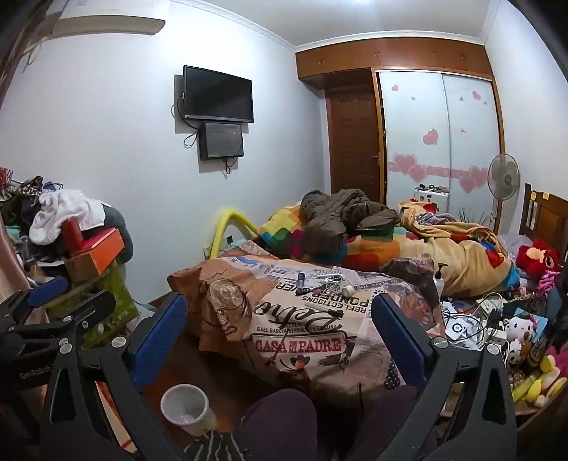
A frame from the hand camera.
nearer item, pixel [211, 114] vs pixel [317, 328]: Pixel [317, 328]
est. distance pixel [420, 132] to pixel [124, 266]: 2.92 metres
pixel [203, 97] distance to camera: 1.29 metres
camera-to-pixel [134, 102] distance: 0.97 metres
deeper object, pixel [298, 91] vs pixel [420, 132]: Pixel [298, 91]
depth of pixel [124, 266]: 1.14 metres
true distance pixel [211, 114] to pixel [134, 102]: 0.59 metres
